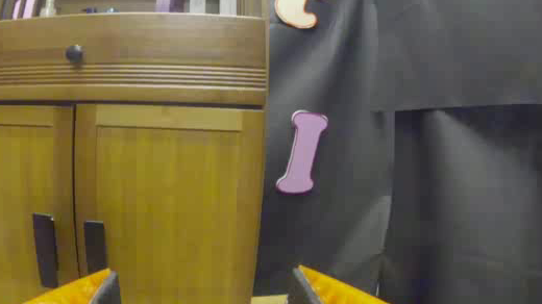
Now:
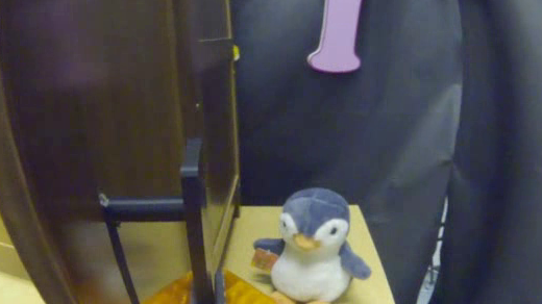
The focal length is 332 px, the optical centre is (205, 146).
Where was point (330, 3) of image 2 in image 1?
[298, 137]
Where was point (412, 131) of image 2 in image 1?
[349, 234]
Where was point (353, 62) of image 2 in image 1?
[308, 185]
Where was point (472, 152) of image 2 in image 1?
[400, 247]
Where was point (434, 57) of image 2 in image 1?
[370, 176]
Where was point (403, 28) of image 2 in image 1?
[349, 154]
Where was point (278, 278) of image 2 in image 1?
out of view
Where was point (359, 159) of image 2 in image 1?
[306, 258]
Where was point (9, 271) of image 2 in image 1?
out of view
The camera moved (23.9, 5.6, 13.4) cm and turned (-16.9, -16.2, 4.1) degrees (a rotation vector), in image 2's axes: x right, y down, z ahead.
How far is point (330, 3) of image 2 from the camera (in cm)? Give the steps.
Same point in image 1: (298, 137)
Lens distortion: too large to triangulate
Estimated depth ≈ 73.5 cm
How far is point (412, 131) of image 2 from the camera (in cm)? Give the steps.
Same point in image 1: (349, 234)
Lens distortion: too large to triangulate
Estimated depth ≈ 82.3 cm
